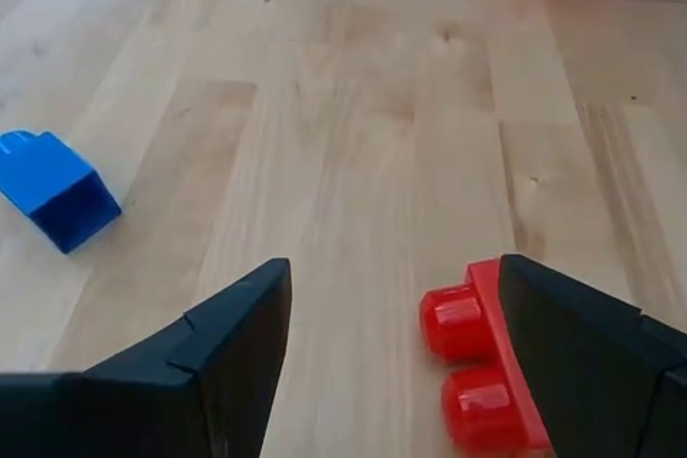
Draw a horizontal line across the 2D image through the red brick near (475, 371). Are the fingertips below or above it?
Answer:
above
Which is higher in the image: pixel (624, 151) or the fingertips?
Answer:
pixel (624, 151)
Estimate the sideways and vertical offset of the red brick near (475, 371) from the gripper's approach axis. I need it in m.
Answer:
0.033 m right, then 0.051 m down
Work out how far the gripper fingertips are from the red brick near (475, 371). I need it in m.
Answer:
0.069 m
